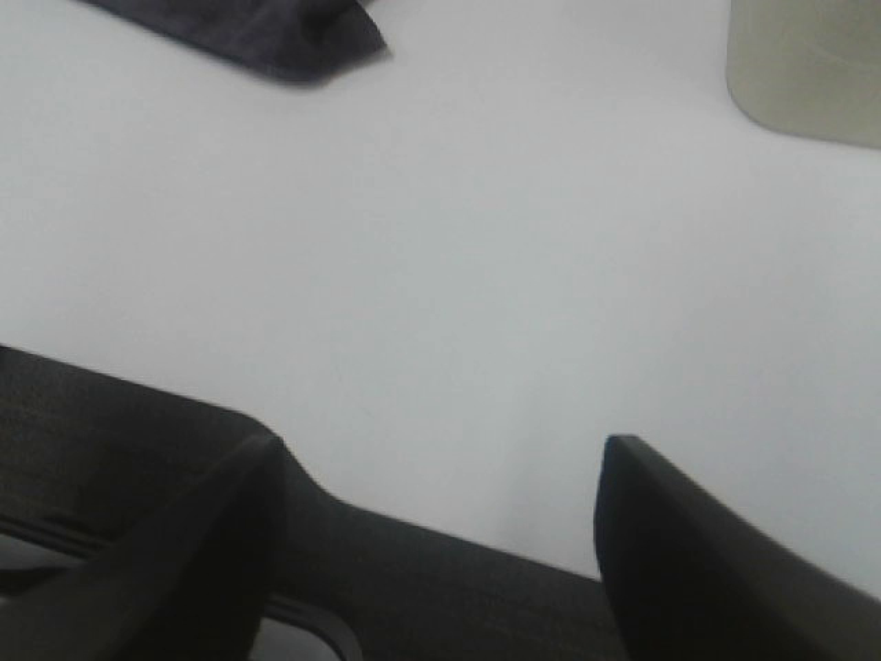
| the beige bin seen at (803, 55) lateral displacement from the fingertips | 0.155 metres to the right |
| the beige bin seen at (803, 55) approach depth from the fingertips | 0.204 metres |
